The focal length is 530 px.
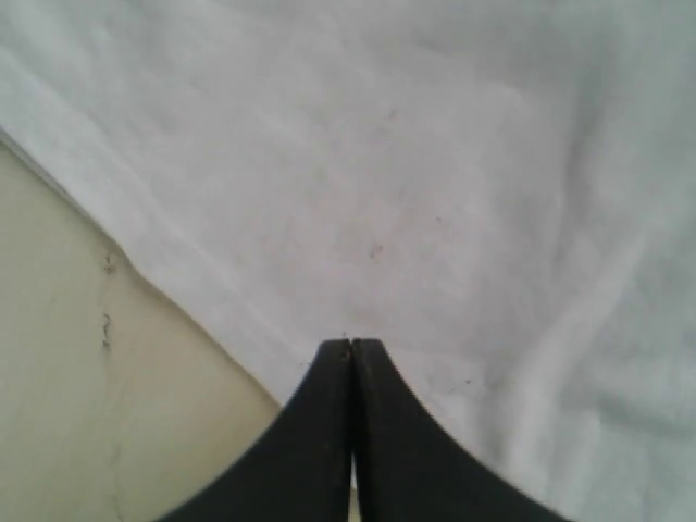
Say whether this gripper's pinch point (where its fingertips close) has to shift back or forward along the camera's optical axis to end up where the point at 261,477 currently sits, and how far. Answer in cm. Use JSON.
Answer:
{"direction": "back", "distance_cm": 5.2}

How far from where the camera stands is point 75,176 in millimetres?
189

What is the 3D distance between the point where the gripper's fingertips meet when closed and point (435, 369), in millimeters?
58

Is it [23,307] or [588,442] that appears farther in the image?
[23,307]

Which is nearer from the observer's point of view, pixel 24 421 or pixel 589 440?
pixel 589 440

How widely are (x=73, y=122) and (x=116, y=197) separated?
29mm

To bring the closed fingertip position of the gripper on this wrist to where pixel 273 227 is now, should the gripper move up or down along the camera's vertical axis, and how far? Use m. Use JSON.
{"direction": "up", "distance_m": 0.035}

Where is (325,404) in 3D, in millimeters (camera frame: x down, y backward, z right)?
(27, -87, -3)

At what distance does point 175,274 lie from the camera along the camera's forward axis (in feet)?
0.604

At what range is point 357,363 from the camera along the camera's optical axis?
102mm

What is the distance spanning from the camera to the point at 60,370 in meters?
0.207

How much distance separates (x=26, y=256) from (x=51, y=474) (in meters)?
0.091

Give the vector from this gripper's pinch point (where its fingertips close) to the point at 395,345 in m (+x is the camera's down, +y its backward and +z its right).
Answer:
(0.003, -0.052, 0.014)

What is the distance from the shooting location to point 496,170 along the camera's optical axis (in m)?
0.151

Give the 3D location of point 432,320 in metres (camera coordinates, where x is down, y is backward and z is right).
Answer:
(0.026, -0.167, 0.027)

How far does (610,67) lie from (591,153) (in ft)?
0.071

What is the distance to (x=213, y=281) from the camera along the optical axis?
0.181 metres

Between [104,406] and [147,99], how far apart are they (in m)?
0.115

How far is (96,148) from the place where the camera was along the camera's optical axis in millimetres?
184

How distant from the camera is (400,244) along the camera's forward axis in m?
0.164

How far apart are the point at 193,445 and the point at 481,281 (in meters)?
0.121

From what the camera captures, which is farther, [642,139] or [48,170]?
[48,170]

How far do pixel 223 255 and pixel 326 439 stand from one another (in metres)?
0.112

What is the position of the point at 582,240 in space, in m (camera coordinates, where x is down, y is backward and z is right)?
(0.001, -0.149, 0.065)

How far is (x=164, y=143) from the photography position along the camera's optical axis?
180mm
